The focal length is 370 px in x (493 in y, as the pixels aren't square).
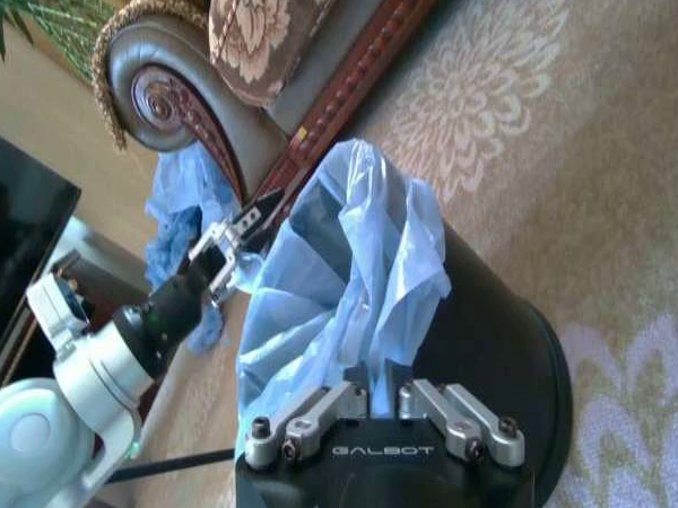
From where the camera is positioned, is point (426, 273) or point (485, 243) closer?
point (426, 273)

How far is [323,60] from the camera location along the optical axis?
2.935 ft

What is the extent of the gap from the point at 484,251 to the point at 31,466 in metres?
0.543

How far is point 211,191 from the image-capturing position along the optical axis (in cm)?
139.5

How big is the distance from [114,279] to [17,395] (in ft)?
7.364

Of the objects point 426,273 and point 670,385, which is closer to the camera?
point 426,273

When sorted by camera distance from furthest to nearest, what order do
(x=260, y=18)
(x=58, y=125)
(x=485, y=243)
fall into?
(x=58, y=125) → (x=260, y=18) → (x=485, y=243)

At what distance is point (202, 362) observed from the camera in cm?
149.8

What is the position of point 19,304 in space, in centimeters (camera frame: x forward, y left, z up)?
(192.8, 163.5, -19.4)

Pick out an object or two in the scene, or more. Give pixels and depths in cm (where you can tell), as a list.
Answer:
- garbage bag (348, 272)
- small black trash bin (495, 329): 33.6 cm

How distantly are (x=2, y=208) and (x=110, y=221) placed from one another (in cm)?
47.7

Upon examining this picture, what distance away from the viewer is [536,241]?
467 mm

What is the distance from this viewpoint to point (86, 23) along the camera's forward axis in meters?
1.763

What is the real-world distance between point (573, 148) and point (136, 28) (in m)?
0.942

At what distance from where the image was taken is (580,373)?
1.210 feet

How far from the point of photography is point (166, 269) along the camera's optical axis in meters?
1.581

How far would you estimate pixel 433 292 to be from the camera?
8.64 inches

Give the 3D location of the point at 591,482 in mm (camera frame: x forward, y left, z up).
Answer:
(329, -234, -159)
